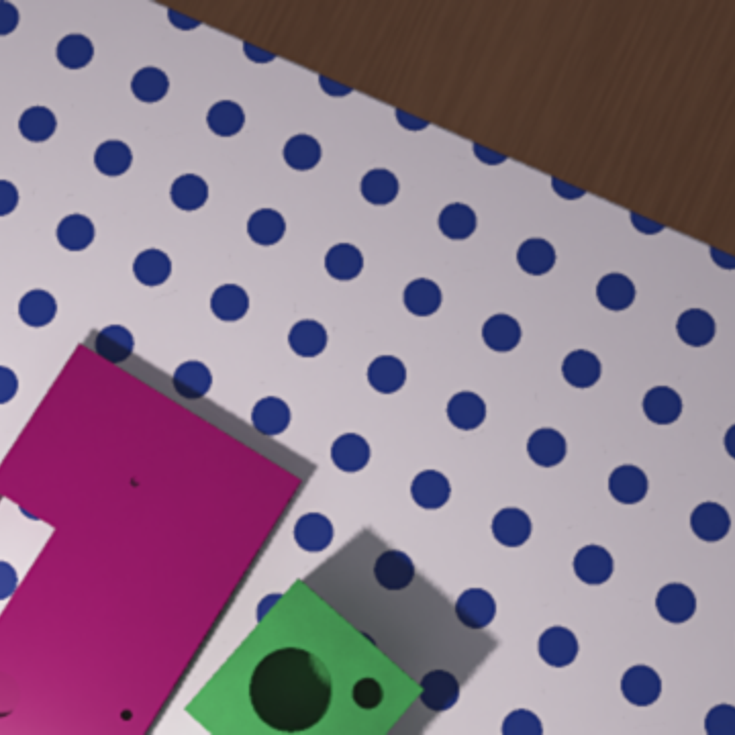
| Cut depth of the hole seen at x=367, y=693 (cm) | 2.7 centimeters |
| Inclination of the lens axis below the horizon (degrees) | 80° |
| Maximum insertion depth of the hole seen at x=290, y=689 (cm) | 5.2 centimeters |
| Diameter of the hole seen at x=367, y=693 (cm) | 1.7 centimeters |
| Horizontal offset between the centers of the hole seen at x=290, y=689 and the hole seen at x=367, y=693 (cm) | 4.0 centimeters |
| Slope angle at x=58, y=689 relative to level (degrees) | 0° |
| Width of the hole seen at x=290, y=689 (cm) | 4.4 centimeters |
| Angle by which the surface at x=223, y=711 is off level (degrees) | 0° |
